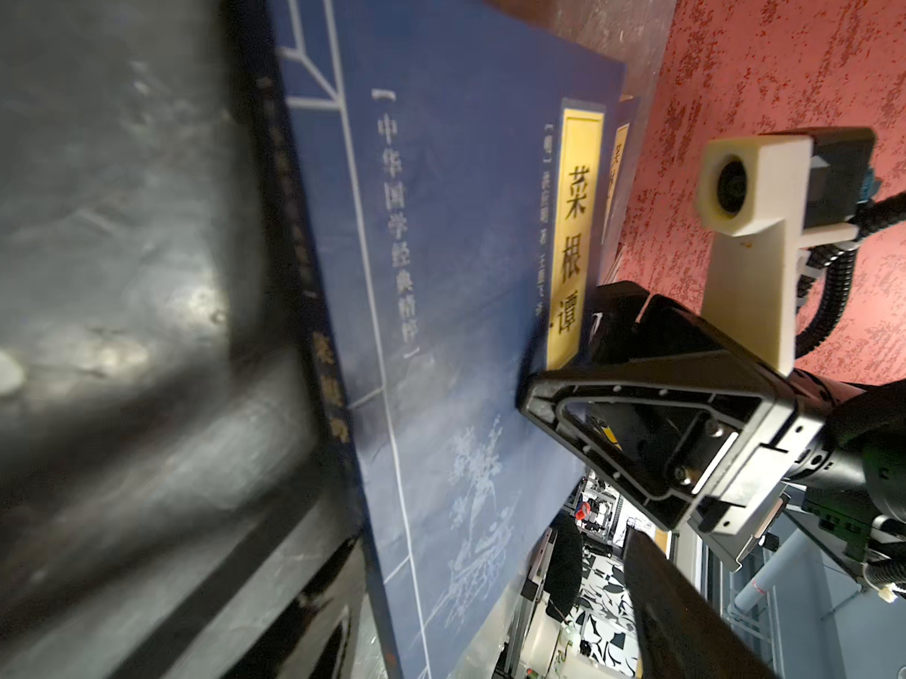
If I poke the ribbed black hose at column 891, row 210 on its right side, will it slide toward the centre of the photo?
yes

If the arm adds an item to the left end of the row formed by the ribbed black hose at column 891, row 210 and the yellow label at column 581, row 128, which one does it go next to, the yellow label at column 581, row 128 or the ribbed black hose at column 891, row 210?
the yellow label

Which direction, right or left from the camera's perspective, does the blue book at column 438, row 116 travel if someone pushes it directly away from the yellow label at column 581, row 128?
left

